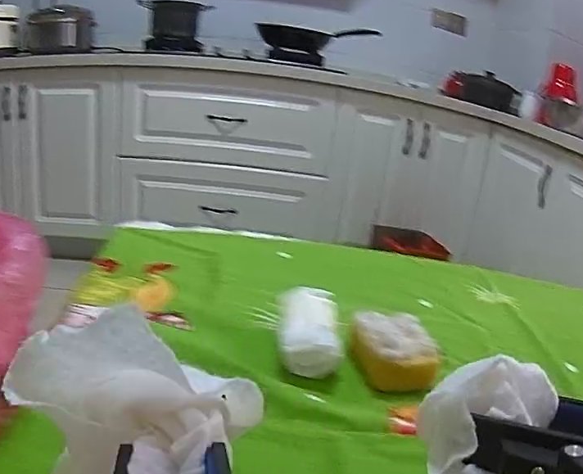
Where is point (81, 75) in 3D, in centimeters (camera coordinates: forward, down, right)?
(157.9, -58.4, -68.2)

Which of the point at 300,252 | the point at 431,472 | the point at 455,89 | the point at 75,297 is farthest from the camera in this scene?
the point at 455,89

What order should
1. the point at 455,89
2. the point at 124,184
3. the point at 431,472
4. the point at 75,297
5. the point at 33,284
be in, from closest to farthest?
1. the point at 431,472
2. the point at 33,284
3. the point at 75,297
4. the point at 124,184
5. the point at 455,89

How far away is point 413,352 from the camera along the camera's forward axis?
0.328m

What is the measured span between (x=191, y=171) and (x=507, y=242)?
110.2cm

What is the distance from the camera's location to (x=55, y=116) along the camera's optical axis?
1611 millimetres

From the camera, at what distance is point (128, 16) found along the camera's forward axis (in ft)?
6.578

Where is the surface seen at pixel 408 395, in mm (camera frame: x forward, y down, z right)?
(328, 103, 83)

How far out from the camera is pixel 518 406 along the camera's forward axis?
6.27 inches

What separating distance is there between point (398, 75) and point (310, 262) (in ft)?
6.322

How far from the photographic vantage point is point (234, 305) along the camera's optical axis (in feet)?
1.320

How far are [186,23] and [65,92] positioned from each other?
1.718 feet

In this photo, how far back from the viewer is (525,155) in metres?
1.538

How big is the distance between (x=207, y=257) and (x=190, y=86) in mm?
1292

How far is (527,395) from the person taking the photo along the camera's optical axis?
16.1 centimetres

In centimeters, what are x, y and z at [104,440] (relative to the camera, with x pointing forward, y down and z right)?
(10.9, 4.9, -4.5)

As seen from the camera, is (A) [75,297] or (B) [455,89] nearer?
(A) [75,297]

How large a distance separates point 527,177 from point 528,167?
0.106ft

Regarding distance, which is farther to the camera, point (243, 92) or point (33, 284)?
point (243, 92)

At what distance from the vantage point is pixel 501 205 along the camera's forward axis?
5.466ft

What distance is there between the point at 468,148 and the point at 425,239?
379mm

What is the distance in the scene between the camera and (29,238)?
0.922ft

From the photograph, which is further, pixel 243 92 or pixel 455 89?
pixel 455 89
